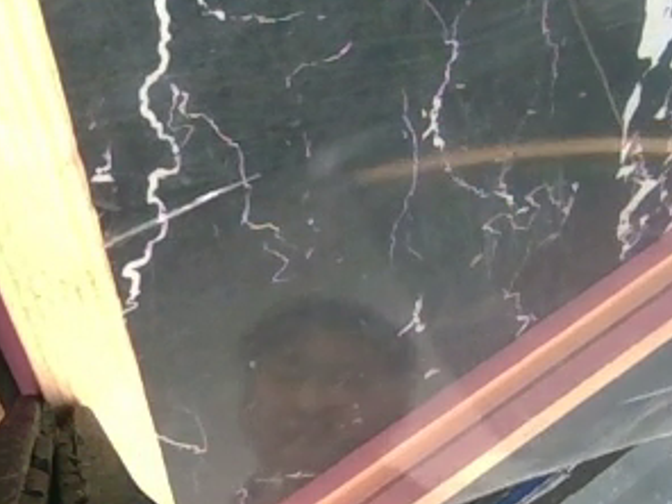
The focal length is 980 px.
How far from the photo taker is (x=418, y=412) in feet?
0.960

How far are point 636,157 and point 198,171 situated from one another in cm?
15.2

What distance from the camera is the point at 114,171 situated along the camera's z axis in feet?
0.475

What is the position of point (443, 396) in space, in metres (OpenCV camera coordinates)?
(0.029, 0.041, 0.296)

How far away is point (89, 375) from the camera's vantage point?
145mm

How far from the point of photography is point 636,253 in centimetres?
32.6

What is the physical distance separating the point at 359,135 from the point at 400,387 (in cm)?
10.7

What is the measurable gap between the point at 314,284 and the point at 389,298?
0.032 metres

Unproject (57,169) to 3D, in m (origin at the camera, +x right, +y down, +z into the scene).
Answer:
(-0.031, -0.010, 0.109)

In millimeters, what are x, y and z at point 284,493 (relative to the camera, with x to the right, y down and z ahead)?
(-14, 66, 270)

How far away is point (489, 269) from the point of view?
10.27 inches

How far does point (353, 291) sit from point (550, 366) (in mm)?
118

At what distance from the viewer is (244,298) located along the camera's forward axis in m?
0.193

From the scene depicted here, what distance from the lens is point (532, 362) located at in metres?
0.315

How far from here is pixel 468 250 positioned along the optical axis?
0.246m

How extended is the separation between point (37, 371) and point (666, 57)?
0.566ft

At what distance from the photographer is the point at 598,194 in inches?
10.85
